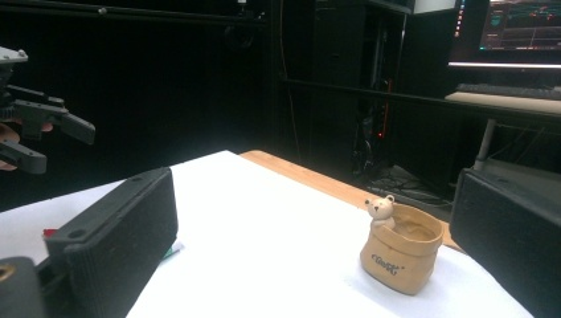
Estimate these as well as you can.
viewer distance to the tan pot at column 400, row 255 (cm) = 30.7
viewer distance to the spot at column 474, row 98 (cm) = 113.3
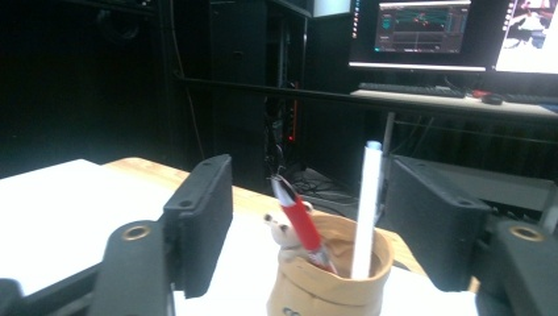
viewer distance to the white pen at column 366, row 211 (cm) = 19.4
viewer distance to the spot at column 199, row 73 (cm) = 128.0
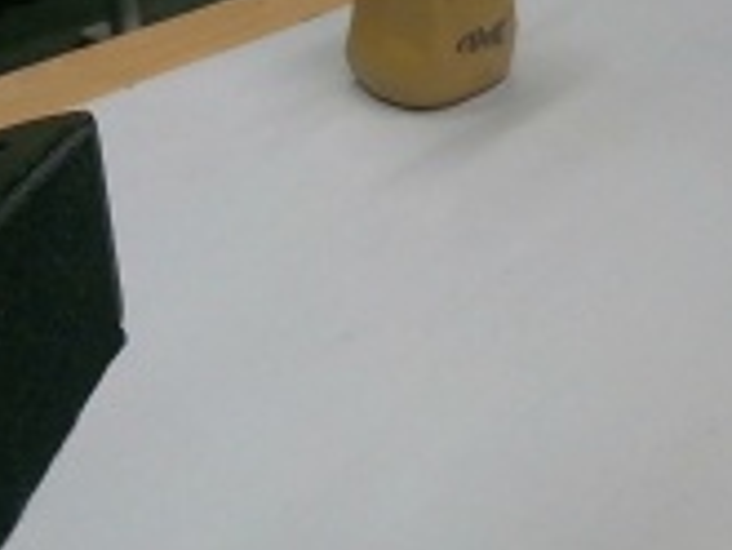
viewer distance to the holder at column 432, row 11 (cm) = 42.3
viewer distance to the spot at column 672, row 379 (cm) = 30.7
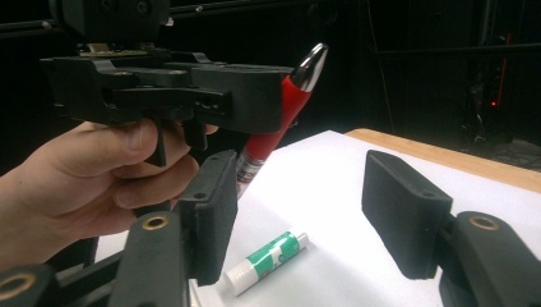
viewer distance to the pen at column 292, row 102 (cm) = 10.6
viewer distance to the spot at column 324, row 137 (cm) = 61.5
